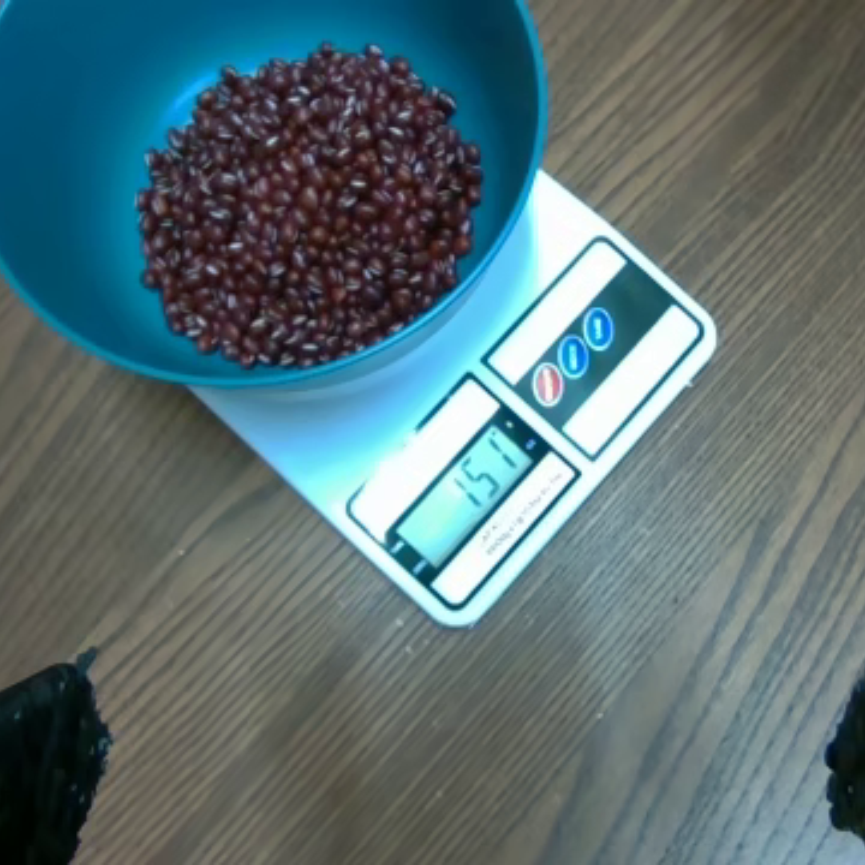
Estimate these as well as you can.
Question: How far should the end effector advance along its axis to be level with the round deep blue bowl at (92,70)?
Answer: 212 millimeters

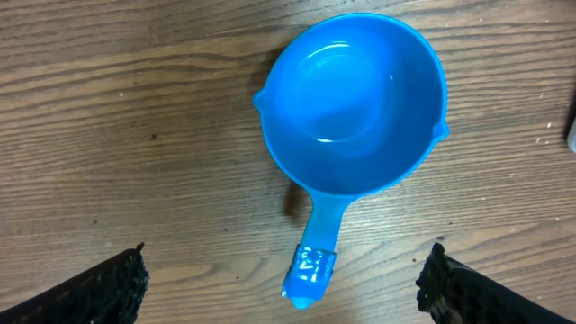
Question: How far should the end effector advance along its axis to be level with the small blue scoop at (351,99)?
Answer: 106 millimeters

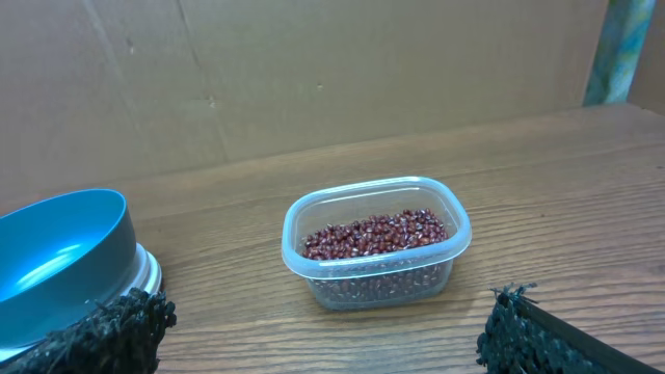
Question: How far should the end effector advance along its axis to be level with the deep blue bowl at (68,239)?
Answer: 239 millimeters

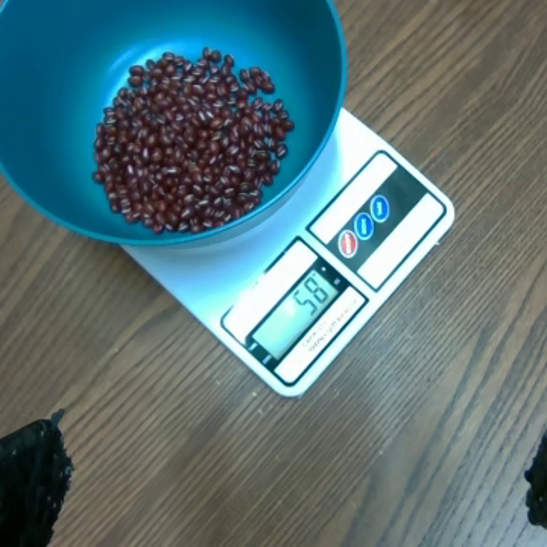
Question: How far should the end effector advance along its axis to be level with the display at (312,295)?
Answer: 179 millimeters

